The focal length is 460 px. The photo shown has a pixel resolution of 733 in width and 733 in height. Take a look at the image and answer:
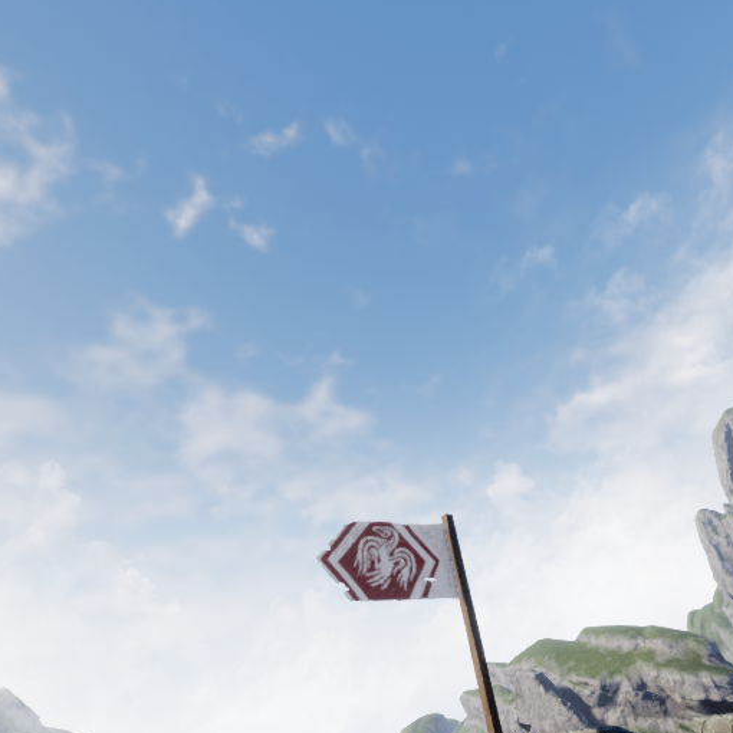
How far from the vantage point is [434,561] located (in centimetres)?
900

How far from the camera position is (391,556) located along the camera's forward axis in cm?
870

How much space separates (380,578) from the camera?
8.34m

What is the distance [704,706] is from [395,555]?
318ft

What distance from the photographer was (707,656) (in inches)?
3030

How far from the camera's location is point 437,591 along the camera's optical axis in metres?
8.63

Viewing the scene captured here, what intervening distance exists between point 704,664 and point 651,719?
12768 mm

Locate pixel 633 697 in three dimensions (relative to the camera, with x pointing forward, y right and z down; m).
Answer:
(76.37, 45.94, 58.04)

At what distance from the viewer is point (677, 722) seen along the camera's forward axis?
72.1 m

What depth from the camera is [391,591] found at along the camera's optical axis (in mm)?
8279

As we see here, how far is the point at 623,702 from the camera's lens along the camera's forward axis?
7668 centimetres

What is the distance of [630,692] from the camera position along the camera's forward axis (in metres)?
77.0

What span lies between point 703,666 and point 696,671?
92.3 inches

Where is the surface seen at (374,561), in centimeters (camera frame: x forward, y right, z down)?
(851, 19, 377)

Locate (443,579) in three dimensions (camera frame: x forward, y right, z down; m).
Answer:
(8.83, 1.54, 4.30)

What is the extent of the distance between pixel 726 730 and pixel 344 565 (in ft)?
18.1
